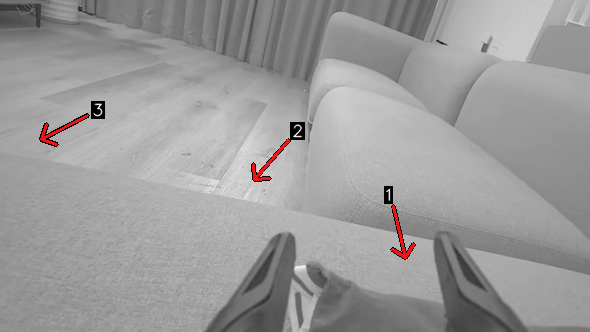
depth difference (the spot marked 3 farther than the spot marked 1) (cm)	87
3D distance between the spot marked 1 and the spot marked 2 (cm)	100
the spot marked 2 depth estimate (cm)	129
